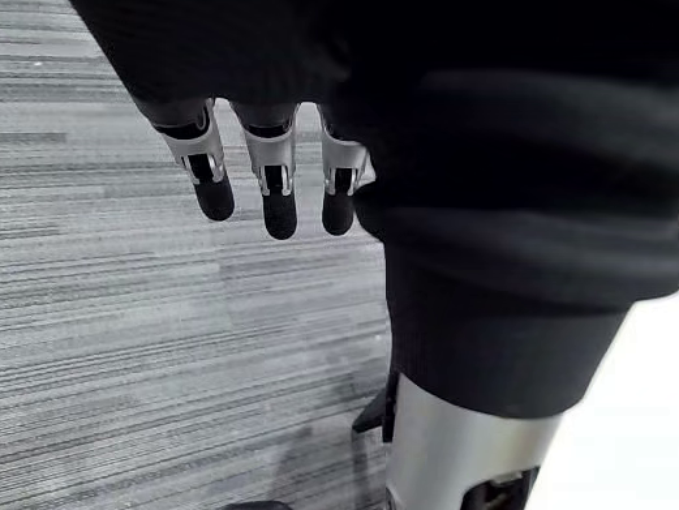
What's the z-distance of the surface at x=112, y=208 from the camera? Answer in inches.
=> 29
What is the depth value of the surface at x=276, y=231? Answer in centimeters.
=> 22
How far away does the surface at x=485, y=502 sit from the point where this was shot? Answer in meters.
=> 0.06
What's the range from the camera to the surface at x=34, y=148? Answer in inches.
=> 29
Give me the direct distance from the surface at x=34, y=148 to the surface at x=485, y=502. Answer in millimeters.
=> 925
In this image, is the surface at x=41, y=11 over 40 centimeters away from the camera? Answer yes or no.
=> yes
